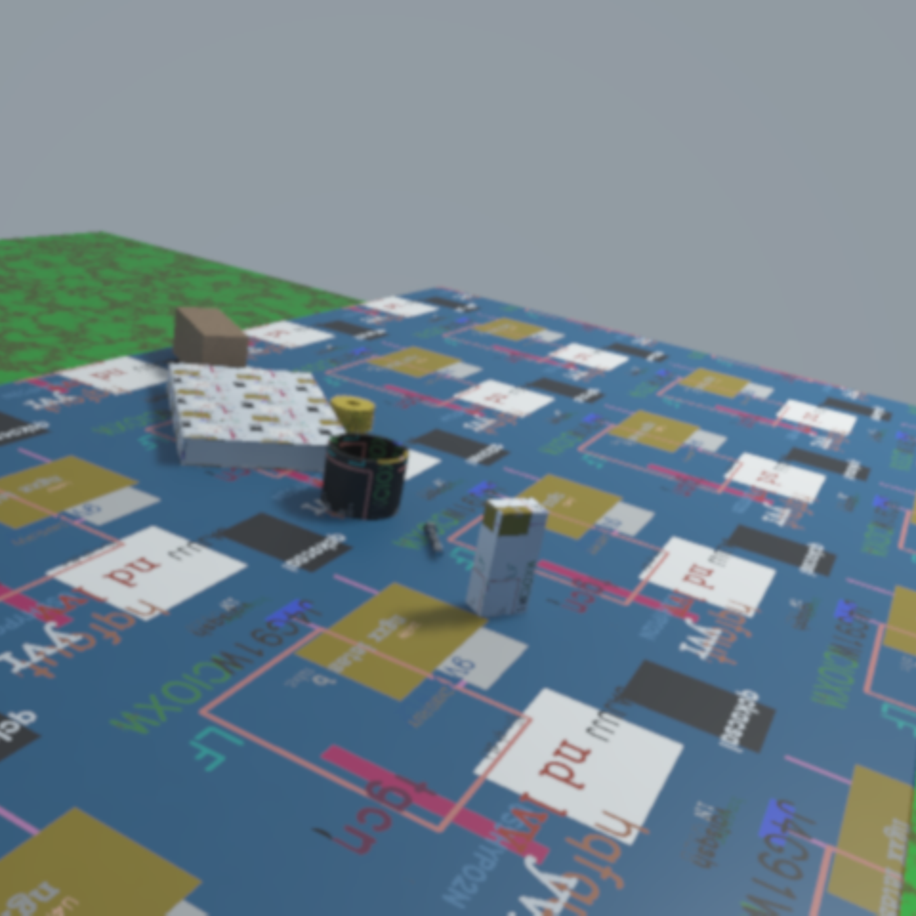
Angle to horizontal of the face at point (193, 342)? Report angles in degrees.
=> 89°
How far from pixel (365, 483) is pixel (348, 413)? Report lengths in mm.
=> 188 millimeters
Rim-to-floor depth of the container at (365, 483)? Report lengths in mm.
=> 37 millimeters
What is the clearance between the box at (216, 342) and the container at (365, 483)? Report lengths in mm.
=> 250 millimeters
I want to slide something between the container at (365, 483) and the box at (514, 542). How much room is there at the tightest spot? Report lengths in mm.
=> 121 millimeters
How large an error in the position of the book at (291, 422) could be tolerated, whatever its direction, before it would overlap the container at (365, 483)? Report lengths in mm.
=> 29 millimeters
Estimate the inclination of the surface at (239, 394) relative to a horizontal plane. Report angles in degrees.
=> 0°
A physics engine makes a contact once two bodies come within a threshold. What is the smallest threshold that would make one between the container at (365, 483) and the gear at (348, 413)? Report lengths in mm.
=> 126 millimeters
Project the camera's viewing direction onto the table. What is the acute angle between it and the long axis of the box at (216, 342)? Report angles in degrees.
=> 32°
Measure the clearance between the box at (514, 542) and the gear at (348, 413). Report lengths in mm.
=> 296 millimeters
